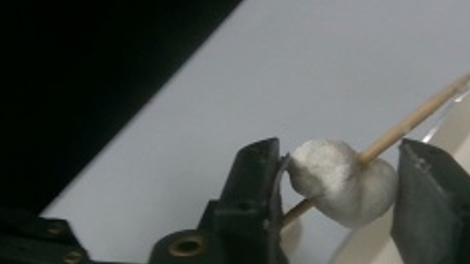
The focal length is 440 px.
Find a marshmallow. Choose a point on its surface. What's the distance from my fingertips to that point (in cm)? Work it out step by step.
Where the fingertips would meet: pixel (329, 188), depth ~ 11.2 cm
Marshmallow: pixel (351, 189), depth ~ 9.5 cm
Forward = object depth - fingertip depth = 9.5 - 11.2 = -1.7 cm
Right of the fingertips ~ 0.3 cm
Down from the fingertips ~ -0.1 cm
Total distance = sqrt(forward**2 + right**2 + down**2) = sqrt((-1.7)**2 + 0.3**2 + (-0.1)**2) = 1.7 cm
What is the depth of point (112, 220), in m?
0.359
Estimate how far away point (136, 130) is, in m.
0.428
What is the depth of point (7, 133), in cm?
79.9
